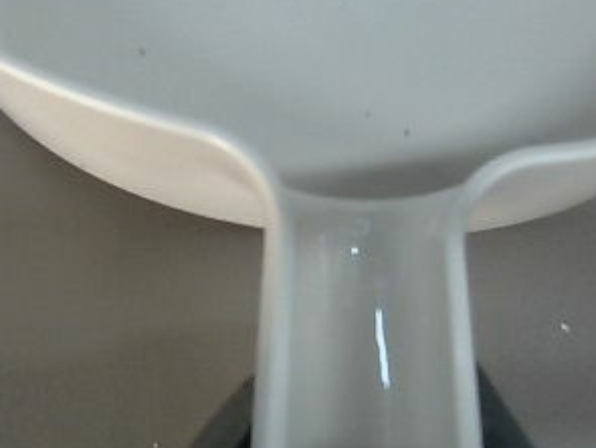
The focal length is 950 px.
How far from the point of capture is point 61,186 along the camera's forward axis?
0.757 ft

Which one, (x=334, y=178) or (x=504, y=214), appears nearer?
(x=504, y=214)

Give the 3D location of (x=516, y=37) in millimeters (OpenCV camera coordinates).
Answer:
(55, -47, 237)

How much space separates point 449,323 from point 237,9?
12.4 cm

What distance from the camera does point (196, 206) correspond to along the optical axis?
18.3 centimetres

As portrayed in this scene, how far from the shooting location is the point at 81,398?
21.8 cm

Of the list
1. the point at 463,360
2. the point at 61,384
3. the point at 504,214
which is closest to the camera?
the point at 463,360

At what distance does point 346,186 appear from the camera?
8.81 inches

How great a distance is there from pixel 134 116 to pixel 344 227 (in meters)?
0.04

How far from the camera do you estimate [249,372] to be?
0.736 ft

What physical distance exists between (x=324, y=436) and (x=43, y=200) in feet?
0.40

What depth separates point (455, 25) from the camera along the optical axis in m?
0.24

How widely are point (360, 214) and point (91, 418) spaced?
0.10 metres

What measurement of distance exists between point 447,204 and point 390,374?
2.8 centimetres

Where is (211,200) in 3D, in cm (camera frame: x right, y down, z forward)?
(-1.6, -0.4, 17.6)

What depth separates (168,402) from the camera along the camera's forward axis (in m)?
0.22

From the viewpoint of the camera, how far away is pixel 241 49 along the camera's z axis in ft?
0.76

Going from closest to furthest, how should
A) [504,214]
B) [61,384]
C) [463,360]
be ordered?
1. [463,360]
2. [504,214]
3. [61,384]

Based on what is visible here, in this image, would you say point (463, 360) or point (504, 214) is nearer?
point (463, 360)

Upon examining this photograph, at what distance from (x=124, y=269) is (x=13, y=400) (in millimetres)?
39

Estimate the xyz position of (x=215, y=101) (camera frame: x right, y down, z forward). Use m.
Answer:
(-0.020, -0.030, 0.228)

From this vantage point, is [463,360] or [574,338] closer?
[463,360]

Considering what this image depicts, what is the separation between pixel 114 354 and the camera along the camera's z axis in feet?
0.73
